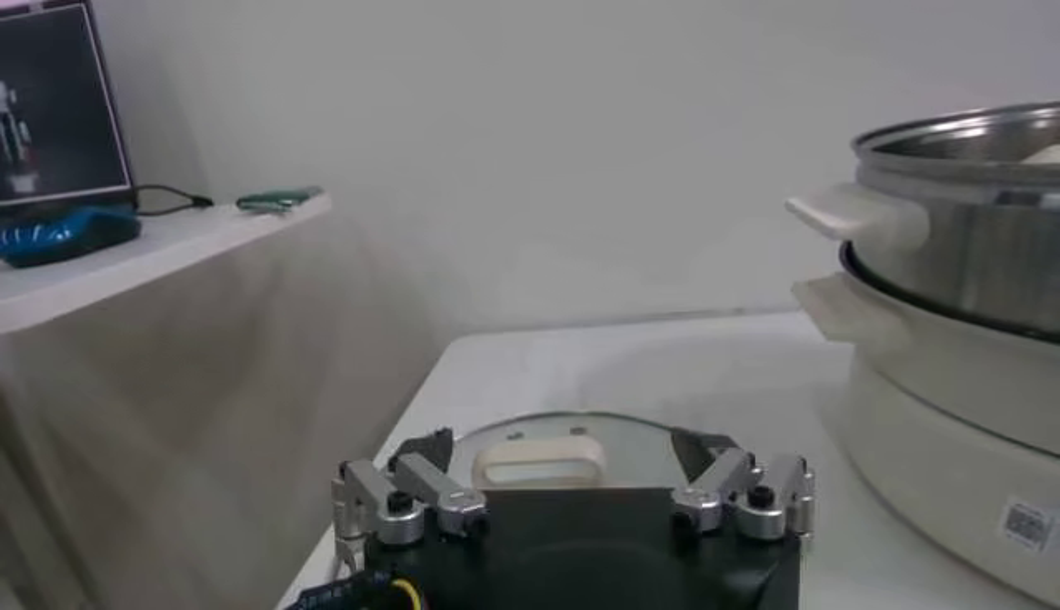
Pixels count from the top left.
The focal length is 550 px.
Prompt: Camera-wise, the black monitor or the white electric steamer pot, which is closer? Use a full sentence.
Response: Comparing the black monitor and the white electric steamer pot, the smaller distance from the camera belongs to the white electric steamer pot.

